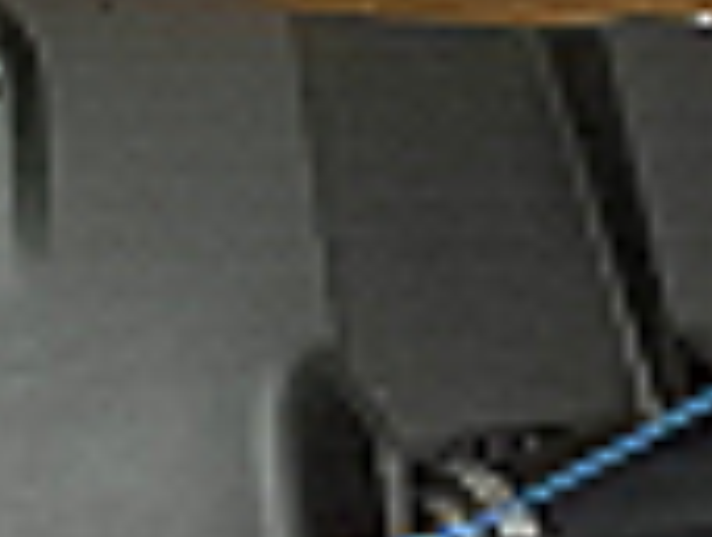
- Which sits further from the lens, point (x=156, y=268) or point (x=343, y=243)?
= point (x=343, y=243)
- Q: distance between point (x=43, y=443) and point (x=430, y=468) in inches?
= 6.1
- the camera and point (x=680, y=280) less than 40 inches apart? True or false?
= true
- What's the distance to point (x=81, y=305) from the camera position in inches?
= 18.6
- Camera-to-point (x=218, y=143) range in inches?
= 20.4
